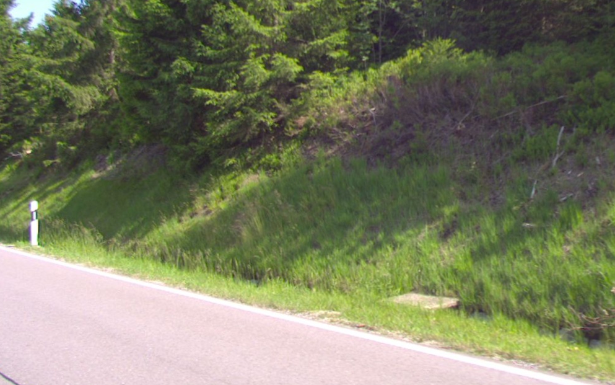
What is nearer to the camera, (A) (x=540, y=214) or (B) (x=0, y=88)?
(A) (x=540, y=214)

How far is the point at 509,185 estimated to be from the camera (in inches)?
370

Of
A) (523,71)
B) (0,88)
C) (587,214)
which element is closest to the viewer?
(587,214)

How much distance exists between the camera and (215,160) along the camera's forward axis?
15293 mm

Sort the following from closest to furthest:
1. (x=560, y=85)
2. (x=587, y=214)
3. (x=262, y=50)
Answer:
(x=587, y=214) < (x=560, y=85) < (x=262, y=50)

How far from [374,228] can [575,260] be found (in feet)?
12.2

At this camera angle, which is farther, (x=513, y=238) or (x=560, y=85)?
(x=560, y=85)

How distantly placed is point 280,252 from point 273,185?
2527mm

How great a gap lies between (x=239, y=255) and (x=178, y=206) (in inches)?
174

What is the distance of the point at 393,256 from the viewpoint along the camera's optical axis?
945 centimetres

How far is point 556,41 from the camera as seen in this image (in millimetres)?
13453

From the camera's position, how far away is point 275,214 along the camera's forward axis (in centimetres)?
1243

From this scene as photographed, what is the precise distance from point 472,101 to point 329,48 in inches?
199

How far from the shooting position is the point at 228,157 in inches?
625

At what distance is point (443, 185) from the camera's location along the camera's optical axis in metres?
10.3

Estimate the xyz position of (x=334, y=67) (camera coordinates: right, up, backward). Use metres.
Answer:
(0.71, 3.07, -15.56)

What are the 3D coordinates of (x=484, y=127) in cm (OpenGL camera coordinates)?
(318, 113, -1075)

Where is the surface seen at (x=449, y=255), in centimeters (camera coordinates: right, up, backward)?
(208, -89, -885)

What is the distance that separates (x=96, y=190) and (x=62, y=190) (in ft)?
11.3

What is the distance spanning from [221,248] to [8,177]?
950 inches

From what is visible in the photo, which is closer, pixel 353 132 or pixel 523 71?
pixel 523 71

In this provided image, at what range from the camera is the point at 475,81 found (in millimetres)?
11705

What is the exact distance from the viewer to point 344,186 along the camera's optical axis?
11.9 m
